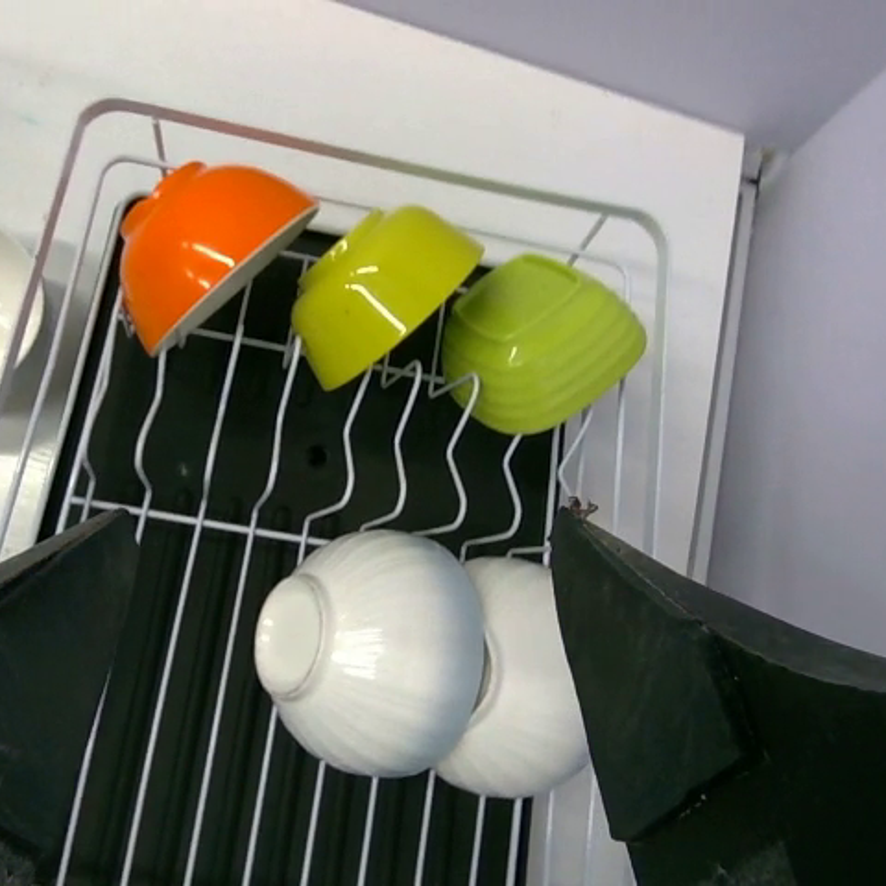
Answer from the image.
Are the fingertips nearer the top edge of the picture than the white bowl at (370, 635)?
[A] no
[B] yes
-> [B] yes
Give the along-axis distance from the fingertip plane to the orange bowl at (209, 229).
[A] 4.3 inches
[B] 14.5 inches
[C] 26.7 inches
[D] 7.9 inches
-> [D] 7.9 inches
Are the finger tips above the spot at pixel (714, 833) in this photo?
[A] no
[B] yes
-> [B] yes
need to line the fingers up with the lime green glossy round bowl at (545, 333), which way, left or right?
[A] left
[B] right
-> [B] right
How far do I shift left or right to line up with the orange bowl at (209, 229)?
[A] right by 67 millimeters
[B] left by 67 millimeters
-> [B] left by 67 millimeters
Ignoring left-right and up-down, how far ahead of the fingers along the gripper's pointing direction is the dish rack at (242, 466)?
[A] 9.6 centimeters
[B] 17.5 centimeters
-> [B] 17.5 centimeters
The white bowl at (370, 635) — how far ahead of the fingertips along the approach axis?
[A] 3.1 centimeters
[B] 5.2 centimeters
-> [B] 5.2 centimeters
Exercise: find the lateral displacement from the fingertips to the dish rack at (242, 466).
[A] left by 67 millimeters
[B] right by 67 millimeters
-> [A] left by 67 millimeters
